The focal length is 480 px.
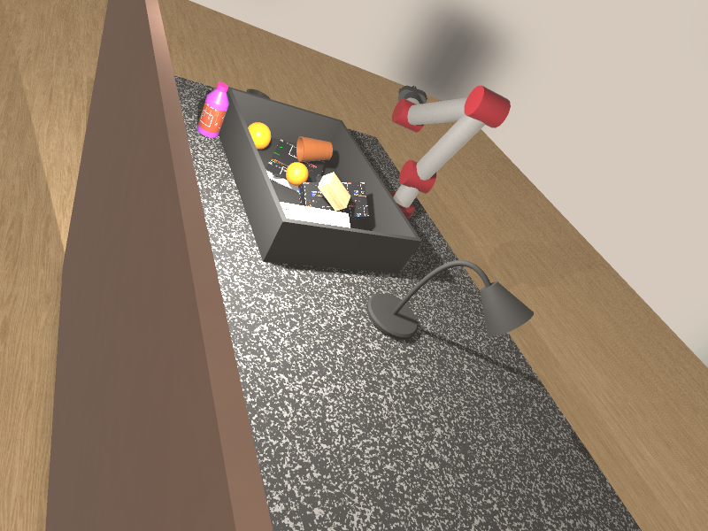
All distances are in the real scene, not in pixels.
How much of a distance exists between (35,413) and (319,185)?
1161 millimetres

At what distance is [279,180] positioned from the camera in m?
1.364

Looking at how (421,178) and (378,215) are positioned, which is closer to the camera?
(378,215)

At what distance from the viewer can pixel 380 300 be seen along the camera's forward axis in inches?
45.65

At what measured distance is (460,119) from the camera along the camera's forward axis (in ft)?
4.316

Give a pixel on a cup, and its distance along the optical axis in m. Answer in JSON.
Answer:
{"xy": [313, 150], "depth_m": 1.434}

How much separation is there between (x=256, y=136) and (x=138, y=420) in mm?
1063

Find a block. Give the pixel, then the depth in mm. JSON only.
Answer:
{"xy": [334, 191], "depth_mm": 1225}

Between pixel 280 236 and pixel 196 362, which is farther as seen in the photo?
pixel 280 236

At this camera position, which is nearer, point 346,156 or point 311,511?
point 311,511

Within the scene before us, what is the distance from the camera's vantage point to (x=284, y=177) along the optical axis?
1.361 meters

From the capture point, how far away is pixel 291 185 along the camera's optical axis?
4.492 feet

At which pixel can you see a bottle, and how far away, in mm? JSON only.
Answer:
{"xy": [213, 111], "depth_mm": 1333}

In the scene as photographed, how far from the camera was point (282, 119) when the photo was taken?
152.1 centimetres

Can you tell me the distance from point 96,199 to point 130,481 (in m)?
0.756

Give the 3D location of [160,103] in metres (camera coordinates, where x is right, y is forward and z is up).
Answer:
(-0.219, 0.548, 0.183)

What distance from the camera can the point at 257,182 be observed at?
115.0 centimetres

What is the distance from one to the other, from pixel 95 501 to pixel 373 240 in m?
0.760

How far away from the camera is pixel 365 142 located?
1.916 m

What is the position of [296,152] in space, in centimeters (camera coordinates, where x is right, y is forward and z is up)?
(-17.5, 148.3, 34.6)
